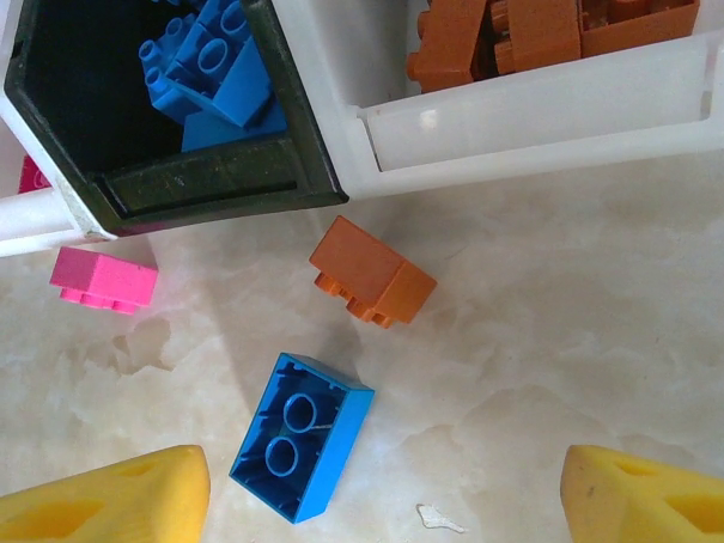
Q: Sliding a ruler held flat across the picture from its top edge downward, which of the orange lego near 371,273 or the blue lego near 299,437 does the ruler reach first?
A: The orange lego.
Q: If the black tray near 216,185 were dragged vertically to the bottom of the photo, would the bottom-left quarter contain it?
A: Yes.
